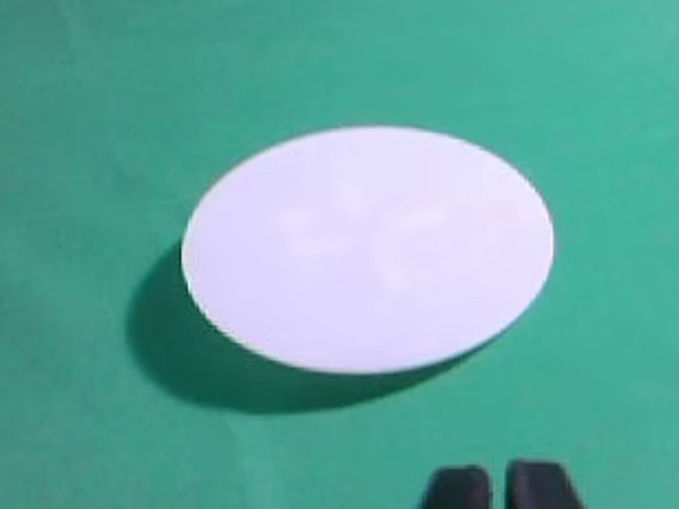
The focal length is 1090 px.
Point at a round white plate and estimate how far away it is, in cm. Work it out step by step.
Location: (372, 248)
Opposite edges: (182, 250), (554, 250)
Size in the image = 554 - 182 = 372 px
True size ~ 11.8 cm
Depth = focal length * true size / size in the image = 1090 * 11.8 / 372 = 34.6 cm
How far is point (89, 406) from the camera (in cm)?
31.5
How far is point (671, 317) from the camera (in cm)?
31.6
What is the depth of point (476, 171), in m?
0.372
